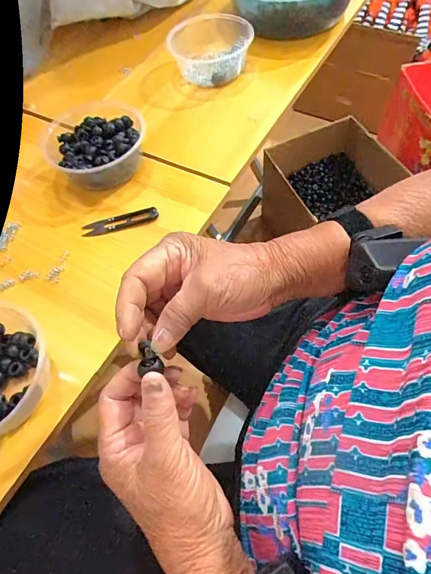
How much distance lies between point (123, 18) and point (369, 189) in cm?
69.1

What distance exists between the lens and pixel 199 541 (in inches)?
8.57

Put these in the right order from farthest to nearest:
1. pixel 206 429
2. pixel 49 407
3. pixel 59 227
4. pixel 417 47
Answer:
pixel 417 47 → pixel 206 429 → pixel 59 227 → pixel 49 407

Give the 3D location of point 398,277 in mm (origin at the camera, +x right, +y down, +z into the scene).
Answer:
(112, -6, 228)

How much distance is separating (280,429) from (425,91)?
980 mm

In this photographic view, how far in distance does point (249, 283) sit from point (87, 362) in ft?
0.79

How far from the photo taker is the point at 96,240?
0.48 meters

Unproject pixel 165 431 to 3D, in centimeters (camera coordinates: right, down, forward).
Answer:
(-3.1, 9.1, 23.2)

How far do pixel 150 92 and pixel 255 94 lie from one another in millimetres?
179

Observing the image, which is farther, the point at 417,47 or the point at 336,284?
the point at 417,47

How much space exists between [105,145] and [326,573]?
0.52 metres

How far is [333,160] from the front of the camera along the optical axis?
0.97 metres

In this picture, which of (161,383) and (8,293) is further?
(8,293)

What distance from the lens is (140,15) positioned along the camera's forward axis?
28.13 inches

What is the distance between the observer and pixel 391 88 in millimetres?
1161

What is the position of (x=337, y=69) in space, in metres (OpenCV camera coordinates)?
(0.370, -0.659, 1.123)

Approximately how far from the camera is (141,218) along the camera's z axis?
491mm

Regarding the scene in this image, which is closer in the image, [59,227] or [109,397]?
[109,397]

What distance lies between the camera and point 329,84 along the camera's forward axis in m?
1.18

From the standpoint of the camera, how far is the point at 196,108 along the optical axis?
1.973 ft

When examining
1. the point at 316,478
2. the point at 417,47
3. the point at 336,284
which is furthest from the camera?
the point at 417,47

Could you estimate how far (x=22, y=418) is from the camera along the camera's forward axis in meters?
0.37

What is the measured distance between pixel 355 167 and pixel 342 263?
804mm
